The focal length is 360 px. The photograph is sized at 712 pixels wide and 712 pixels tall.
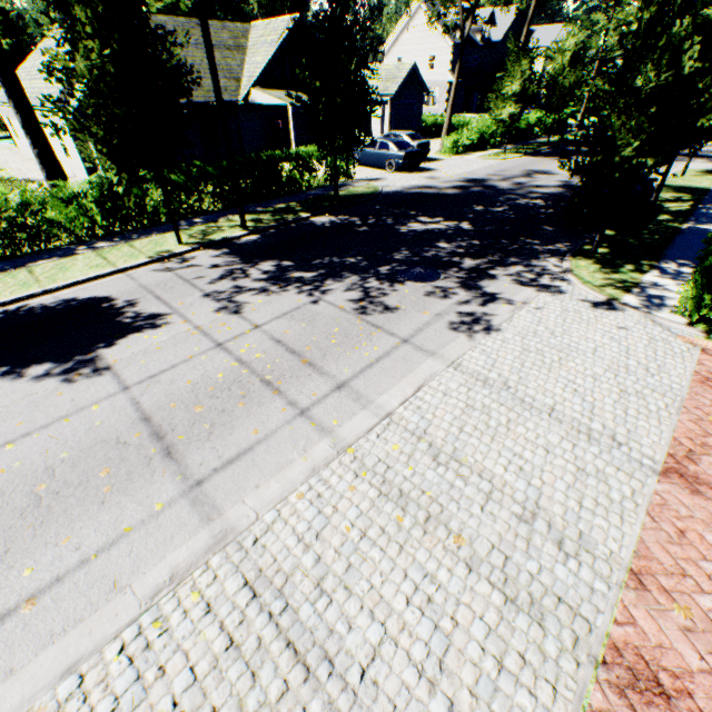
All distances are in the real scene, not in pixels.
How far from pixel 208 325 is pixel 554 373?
7.00 meters

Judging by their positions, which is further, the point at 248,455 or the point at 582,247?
the point at 582,247

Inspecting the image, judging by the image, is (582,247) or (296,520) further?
(582,247)

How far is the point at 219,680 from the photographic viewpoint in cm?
311

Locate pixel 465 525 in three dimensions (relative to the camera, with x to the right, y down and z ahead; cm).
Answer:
(128, 198, 416)

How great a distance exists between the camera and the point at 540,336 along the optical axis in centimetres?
727

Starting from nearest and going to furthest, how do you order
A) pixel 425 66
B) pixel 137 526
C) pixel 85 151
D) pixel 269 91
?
pixel 137 526 < pixel 85 151 < pixel 269 91 < pixel 425 66

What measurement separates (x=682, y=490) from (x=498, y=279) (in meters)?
6.20

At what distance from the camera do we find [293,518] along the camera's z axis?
427cm

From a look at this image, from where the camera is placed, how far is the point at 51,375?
256 inches

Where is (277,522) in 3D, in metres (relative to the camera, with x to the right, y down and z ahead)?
(-0.93, 1.98, 4.24)

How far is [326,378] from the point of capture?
6340 mm

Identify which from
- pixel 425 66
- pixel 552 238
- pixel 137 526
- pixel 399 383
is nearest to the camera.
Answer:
pixel 137 526

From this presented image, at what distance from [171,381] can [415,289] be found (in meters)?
5.90

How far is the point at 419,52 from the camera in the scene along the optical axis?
44.2 meters

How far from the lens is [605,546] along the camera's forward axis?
13.1 feet

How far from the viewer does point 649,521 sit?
4.24 meters

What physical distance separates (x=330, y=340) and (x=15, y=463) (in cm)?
517

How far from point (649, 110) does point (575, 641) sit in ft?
32.8

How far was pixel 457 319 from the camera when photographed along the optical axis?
7867mm

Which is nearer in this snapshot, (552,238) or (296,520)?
(296,520)

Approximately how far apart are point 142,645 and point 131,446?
2.65 m

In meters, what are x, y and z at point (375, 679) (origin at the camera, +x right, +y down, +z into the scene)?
(0.17, 2.82, 3.10)
